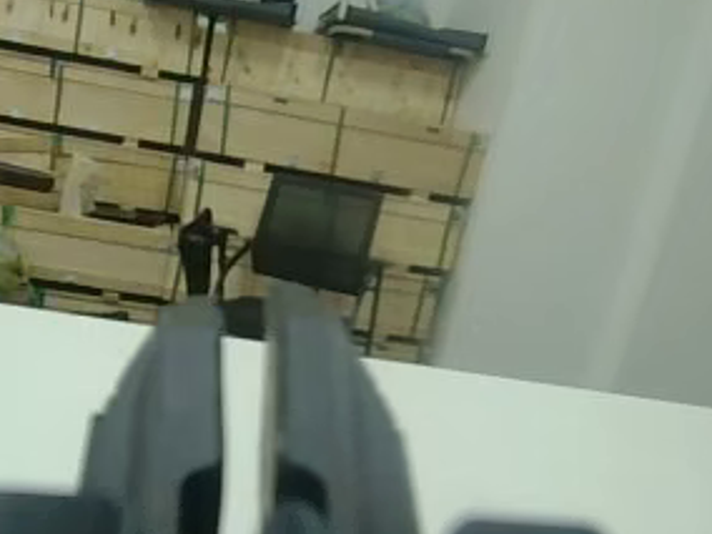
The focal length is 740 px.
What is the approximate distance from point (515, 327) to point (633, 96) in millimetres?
852

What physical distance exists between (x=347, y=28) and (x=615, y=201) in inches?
46.57

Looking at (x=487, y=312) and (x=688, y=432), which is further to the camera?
(x=487, y=312)

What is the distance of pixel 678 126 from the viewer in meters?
2.782

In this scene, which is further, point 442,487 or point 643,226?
point 643,226

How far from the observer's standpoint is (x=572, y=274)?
2809 millimetres

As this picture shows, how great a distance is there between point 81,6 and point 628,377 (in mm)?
2470

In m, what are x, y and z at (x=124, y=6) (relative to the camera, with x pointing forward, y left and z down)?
(2.917, 0.897, -1.007)

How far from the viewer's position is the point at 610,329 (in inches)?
111.28

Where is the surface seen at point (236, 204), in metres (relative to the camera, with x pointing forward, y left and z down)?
(2.880, 0.458, -0.243)

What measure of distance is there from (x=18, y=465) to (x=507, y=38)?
2.732 meters

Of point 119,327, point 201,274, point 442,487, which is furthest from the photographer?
point 201,274

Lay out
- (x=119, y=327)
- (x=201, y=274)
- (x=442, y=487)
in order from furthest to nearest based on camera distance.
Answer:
(x=201, y=274) > (x=119, y=327) > (x=442, y=487)

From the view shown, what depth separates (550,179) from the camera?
2.780m

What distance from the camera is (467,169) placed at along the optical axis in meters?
2.968

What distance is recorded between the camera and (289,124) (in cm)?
290.2

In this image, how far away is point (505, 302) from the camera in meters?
2.811

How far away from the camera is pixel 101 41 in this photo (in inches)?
114.47

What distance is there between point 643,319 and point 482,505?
2.566 metres

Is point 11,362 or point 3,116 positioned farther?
point 3,116

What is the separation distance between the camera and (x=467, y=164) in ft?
9.745

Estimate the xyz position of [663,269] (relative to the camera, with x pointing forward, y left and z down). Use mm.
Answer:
(2800, -1050, 22)

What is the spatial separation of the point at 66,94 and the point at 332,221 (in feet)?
3.953
